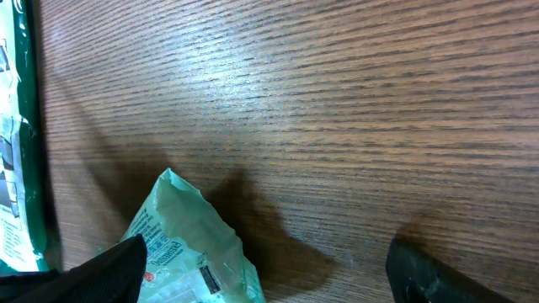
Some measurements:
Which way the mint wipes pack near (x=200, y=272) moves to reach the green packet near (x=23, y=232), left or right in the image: left.
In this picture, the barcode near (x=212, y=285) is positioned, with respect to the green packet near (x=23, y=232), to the right.
